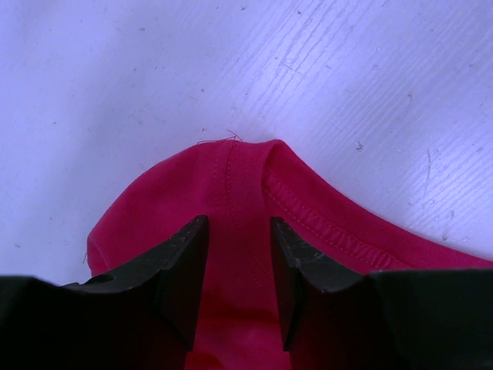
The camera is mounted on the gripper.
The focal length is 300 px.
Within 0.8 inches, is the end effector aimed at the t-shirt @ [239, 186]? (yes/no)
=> yes
